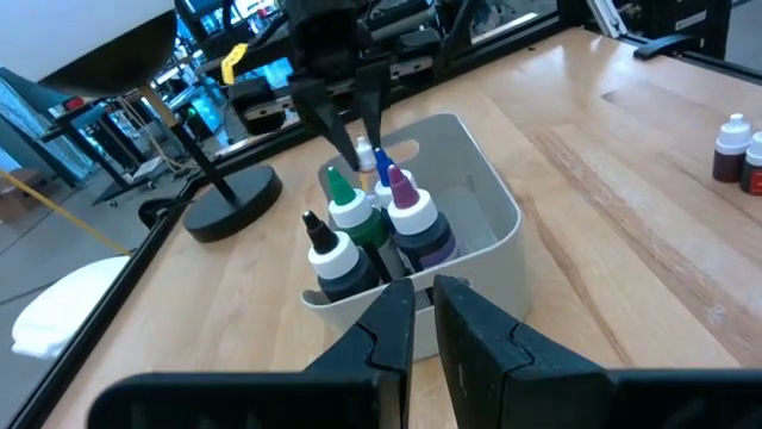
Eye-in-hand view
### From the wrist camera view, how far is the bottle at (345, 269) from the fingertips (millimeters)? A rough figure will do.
131 mm

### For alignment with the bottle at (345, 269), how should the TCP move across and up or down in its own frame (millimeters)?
left: 34 mm, down: 54 mm

